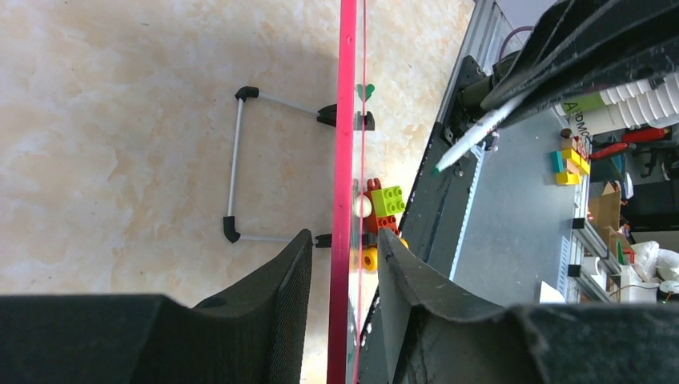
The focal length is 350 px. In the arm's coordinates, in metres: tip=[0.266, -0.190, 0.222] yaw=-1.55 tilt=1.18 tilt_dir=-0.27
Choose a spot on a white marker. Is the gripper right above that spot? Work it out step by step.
White marker: pixel (493, 118)
Going straight down, the gripper lands at: (213, 253)
Gap right in the image: about 0.113 m
Gap up in the image: about 0.082 m
Image right, in the arm's axes = (cos(yaw), sin(yaw)) = (cos(-1.55), sin(-1.55)) = (0.021, -1.000)
Image up, in the arm's axes = (-sin(yaw), cos(yaw)) = (1.000, 0.021)
Move = gap right * image right + gap up * image up = 0.113 * (0.021, -1.000) + 0.082 * (1.000, 0.021) = (0.084, -0.111) m
Target = tip + move = (0.266, -0.190) + (0.084, -0.111) = (0.350, -0.301) m
Distance to move = sqrt(0.084^2 + (-0.111)^2) = 0.139 m
Lined up (within 0.02 m)? 0.139 >= 0.02, so no
